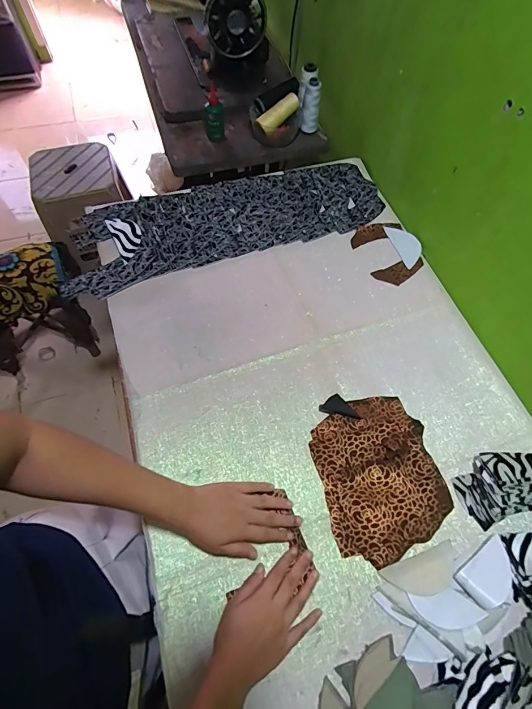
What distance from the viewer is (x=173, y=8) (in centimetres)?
120.2

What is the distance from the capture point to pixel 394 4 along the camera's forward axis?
656 mm

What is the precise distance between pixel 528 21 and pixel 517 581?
694 millimetres

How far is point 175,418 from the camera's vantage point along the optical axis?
1.925ft

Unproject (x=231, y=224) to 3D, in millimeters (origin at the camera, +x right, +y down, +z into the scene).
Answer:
(-70, -268, 763)

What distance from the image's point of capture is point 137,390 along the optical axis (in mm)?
601

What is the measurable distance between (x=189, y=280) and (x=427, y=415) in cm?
47.8

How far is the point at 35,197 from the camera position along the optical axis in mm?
1298

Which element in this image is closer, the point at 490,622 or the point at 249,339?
the point at 490,622

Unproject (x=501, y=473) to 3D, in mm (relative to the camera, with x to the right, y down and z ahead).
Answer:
(321, 161, 508)

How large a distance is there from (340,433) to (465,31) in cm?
61.9

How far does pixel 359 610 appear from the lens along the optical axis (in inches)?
18.80

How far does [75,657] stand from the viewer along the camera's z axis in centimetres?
33.6

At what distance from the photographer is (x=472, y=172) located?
1.898 ft

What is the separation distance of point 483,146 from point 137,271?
0.604 meters

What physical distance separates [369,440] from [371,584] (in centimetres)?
18.0

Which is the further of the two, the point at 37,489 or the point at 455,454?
the point at 455,454

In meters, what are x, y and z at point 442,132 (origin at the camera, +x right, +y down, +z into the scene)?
(0.301, -0.380, 0.619)

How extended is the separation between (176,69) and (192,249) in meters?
0.648

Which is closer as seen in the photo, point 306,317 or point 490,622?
point 490,622

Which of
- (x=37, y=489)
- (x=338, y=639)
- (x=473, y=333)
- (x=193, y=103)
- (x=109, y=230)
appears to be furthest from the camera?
(x=193, y=103)

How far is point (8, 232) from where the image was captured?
5.955 ft

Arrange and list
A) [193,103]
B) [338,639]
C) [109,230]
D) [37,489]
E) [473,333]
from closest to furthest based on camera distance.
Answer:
[37,489] → [338,639] → [473,333] → [109,230] → [193,103]
